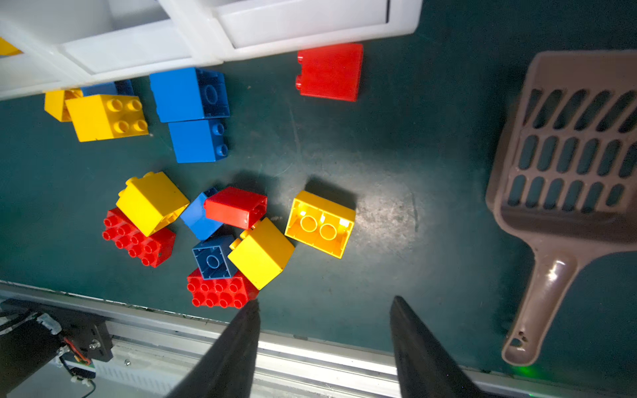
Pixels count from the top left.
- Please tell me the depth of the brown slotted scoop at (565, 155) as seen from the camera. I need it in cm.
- ~14.1 centimeters
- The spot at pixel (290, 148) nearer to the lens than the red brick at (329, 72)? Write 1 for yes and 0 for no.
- 0
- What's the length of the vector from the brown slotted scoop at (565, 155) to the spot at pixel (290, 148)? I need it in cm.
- ~18.4 centimeters
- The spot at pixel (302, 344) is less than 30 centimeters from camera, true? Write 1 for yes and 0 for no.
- 1
